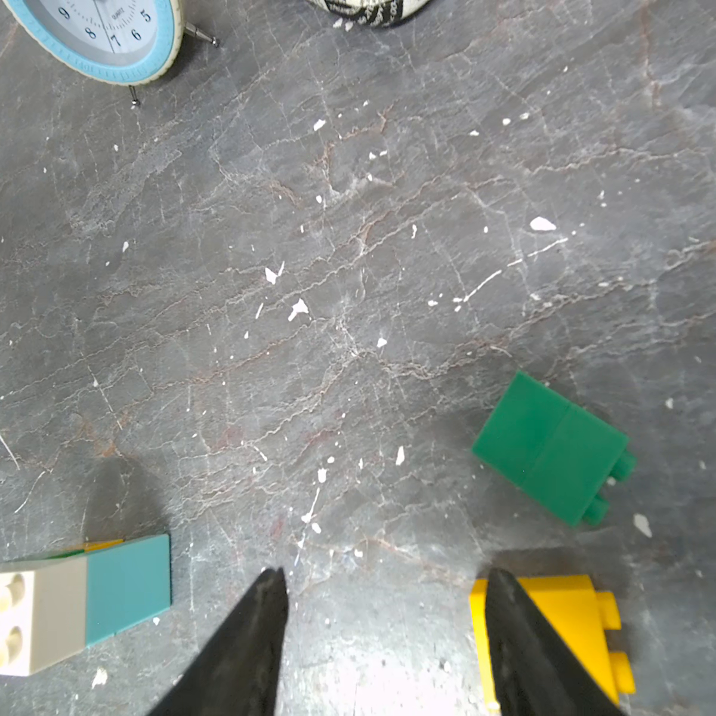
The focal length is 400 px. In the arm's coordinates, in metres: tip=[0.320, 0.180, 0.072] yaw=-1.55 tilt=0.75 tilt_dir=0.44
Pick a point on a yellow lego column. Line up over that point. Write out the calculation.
Yellow lego column: pixel (580, 610)
Where the gripper would land: (449, 536)
Gap right in the image ≈ 0.043 m
Gap up in the image ≈ -0.014 m
Image right, in the arm's axes = (cos(yaw), sin(yaw)) = (cos(-1.55), sin(-1.55)) = (0.021, -1.000)
Image up, in the arm's axes = (-sin(yaw), cos(yaw)) = (1.000, 0.021)
Move = gap right * image right + gap up * image up = 0.043 * (0.021, -1.000) + (-0.014) * (1.000, 0.021) = (-0.013, -0.043) m
New position = tip + move = (0.320, 0.180) + (-0.013, -0.043) = (0.307, 0.137) m
Length of the move = sqrt((-0.013)^2 + (-0.043)^2) = 0.045 m
Already lined up (within 0.02 m)? 0.045 >= 0.02, so no
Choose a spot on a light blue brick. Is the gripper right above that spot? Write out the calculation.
Light blue brick: pixel (130, 570)
Where the gripper would land: (449, 536)
Gap right in the image ≈ -0.136 m
Gap up in the image ≈ -0.019 m
Image right, in the arm's axes = (cos(yaw), sin(yaw)) = (cos(-1.55), sin(-1.55)) = (0.021, -1.000)
Image up, in the arm's axes = (-sin(yaw), cos(yaw)) = (1.000, 0.021)
Move = gap right * image right + gap up * image up = -0.136 * (0.021, -1.000) + (-0.019) * (1.000, 0.021) = (-0.022, 0.136) m
New position = tip + move = (0.320, 0.180) + (-0.022, 0.136) = (0.298, 0.316) m
Length of the move = sqrt((-0.022)^2 + 0.136^2) = 0.138 m
Lined up (within 0.02 m)? 0.138 >= 0.02, so no
